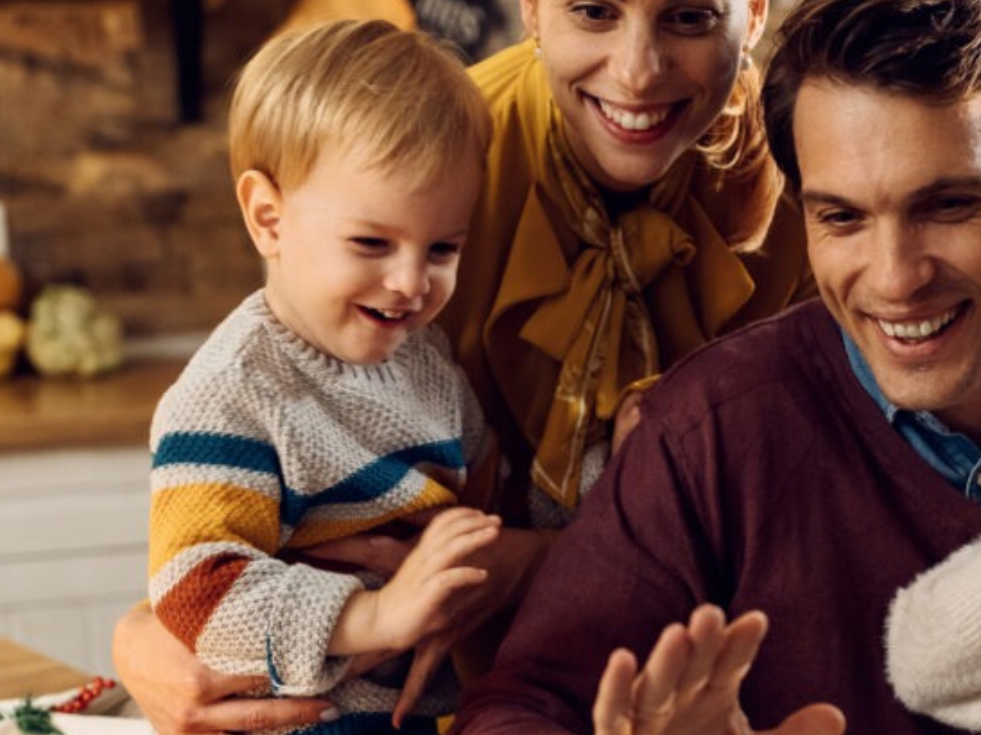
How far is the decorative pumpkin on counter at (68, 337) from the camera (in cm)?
376.4
